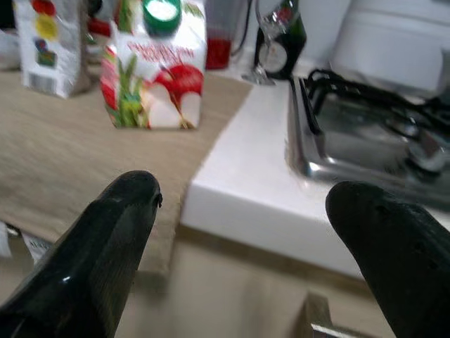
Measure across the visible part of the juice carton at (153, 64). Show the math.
True size ≈ 8.3 cm
Edge pixels: (101, 64), (204, 64)
Size in pixels = 204 - 101 = 103 px
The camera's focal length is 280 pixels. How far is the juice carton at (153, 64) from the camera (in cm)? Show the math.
Depth = focal length × true size / size in pixels = 280 × 8.3 / 103 = 22.6 cm
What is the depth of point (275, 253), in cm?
19.3
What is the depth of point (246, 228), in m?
0.180
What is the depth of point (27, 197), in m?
0.186
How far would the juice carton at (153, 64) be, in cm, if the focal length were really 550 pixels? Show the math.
Depth = focal length × true size / size in pixels = 550 × 8.3 / 103 = 44.3 cm
